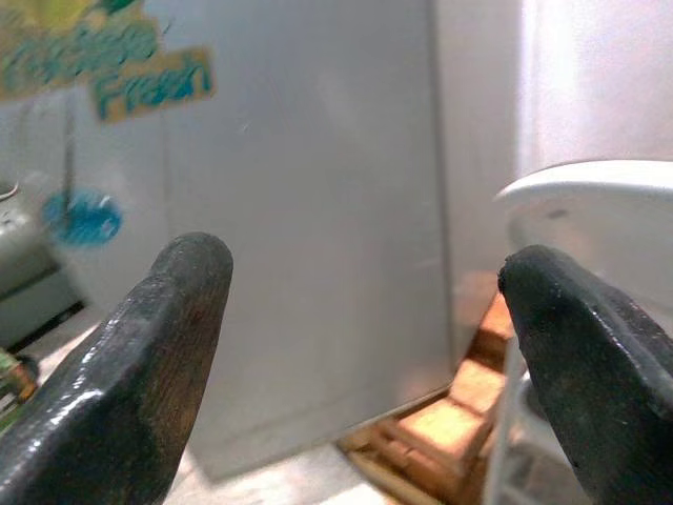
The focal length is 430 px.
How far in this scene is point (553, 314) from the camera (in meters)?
0.080

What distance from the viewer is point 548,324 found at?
0.082 m

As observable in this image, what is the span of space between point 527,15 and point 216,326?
817 millimetres

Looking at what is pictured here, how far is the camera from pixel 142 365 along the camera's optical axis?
5.9 centimetres

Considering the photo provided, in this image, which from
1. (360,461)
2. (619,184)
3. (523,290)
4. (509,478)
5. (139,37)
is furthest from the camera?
(360,461)

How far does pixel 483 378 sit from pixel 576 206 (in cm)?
52.7

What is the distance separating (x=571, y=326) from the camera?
7.5 cm

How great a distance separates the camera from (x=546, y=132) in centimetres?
79.2

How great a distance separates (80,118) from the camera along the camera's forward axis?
1.249 ft

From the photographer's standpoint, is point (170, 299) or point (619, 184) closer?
point (170, 299)

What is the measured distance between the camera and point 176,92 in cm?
40.0

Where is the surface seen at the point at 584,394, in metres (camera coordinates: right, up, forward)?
(0.042, -0.025, 0.073)

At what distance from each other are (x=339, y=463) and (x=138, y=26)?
0.859m

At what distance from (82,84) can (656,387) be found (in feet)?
1.448

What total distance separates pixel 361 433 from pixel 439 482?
0.664 ft

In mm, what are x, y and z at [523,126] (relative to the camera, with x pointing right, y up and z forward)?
(352, 227, 802)

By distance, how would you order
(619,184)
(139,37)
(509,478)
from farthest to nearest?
1. (509,478)
2. (139,37)
3. (619,184)

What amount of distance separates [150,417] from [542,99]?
86.2 centimetres

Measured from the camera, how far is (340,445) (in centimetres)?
90.7

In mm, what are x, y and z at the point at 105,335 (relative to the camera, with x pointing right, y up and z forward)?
(-34, -13, 62)

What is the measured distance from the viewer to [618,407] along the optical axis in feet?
0.211

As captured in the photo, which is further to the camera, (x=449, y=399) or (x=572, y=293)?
(x=449, y=399)

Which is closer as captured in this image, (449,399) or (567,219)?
(567,219)
